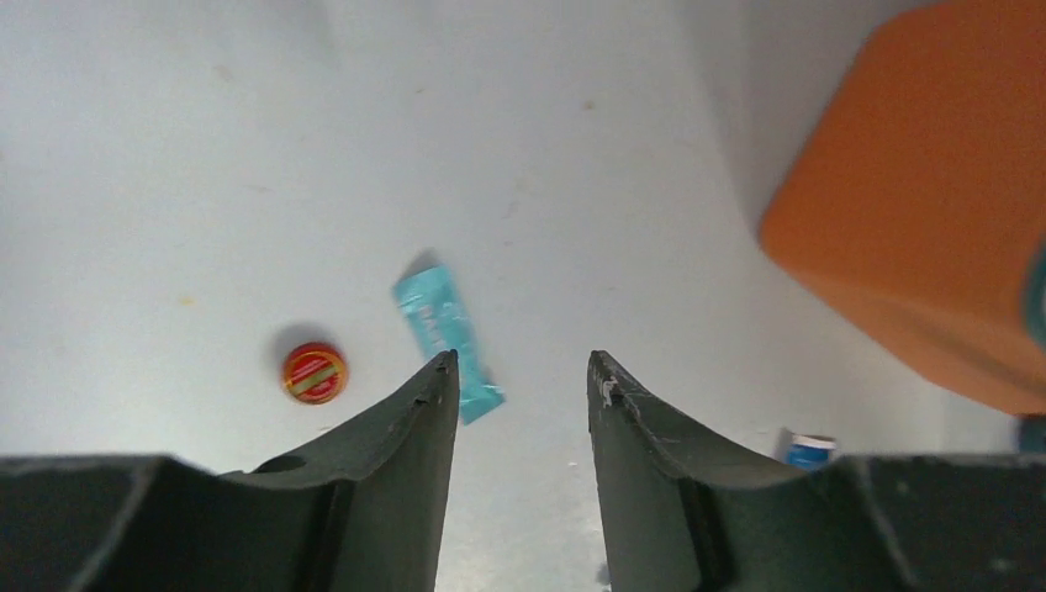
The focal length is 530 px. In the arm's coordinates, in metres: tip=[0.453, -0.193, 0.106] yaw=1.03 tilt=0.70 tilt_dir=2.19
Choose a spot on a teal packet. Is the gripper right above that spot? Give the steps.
Teal packet: pixel (426, 292)
Where the gripper would land: (456, 293)
Gap right in the image ≈ -0.014 m
Gap up in the image ≈ 0.001 m
Image right, in the arm's axes = (cos(yaw), sin(yaw)) = (cos(1.03), sin(1.03)) = (0.515, 0.857)
Image up, in the arm's axes = (-sin(yaw), cos(yaw)) = (-0.857, 0.515)
Move = gap right · image right + gap up · image up = -0.014 · (0.515, 0.857) + 0.001 · (-0.857, 0.515) = (-0.008, -0.011) m
New position = tip + move = (0.453, -0.193) + (-0.008, -0.011) = (0.445, -0.204) m
Length of the move = √((-0.008)² + (-0.011)²) = 0.014 m
Lined up (within 0.02 m)? 0.014 < 0.02, so yes
